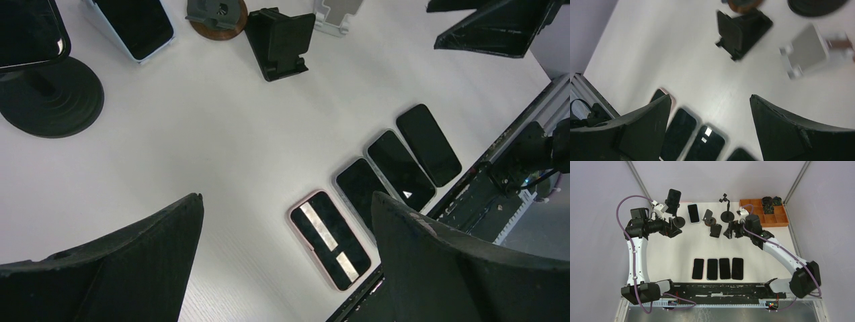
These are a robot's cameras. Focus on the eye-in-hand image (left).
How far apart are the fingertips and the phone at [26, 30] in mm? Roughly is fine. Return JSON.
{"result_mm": 174}
